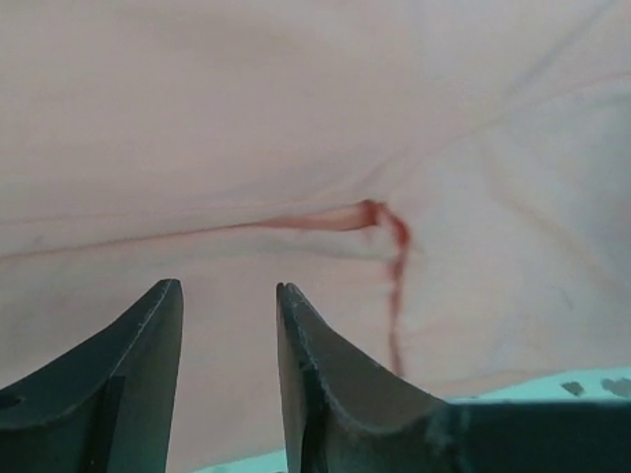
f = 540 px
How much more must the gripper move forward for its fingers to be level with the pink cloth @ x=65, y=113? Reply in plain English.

In the pointing direction, the distance still to close between the jaws and the pink cloth @ x=65, y=113 is 78 mm.

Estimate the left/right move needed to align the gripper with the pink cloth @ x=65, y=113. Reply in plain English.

Measured left/right from the fingertips, the pink cloth @ x=65, y=113 sits 63 mm to the left.

